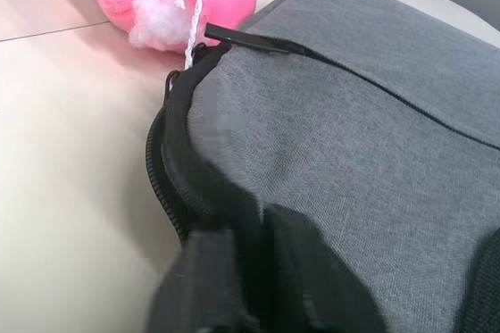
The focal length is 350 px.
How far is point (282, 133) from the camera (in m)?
0.114
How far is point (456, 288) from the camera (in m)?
0.096
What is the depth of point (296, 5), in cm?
18.7
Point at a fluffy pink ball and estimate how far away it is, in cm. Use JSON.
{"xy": [137, 1], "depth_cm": 16.1}
